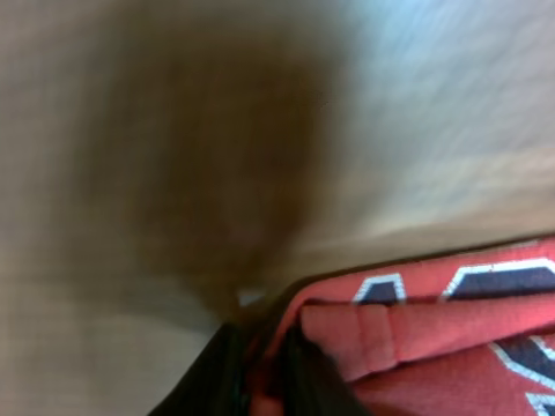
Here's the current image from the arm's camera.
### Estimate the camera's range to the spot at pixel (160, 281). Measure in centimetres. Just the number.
9.3

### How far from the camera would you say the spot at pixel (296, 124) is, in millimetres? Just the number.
78

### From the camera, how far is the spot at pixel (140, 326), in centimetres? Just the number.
9.9

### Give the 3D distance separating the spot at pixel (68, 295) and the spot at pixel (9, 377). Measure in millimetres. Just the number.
39

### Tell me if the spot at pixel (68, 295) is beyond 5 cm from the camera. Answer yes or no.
Yes

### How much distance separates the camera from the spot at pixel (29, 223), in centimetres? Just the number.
8.8

